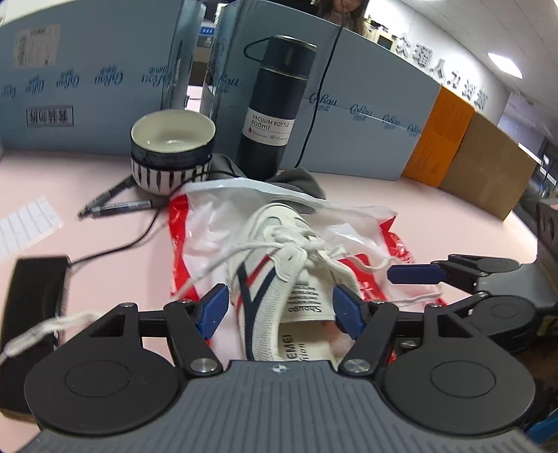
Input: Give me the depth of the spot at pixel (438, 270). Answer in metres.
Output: 0.202 metres
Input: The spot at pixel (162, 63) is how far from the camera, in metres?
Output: 0.297 metres
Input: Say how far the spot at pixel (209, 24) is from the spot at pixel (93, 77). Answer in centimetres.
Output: 213.6 centimetres
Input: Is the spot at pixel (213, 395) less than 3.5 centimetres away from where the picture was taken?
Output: No
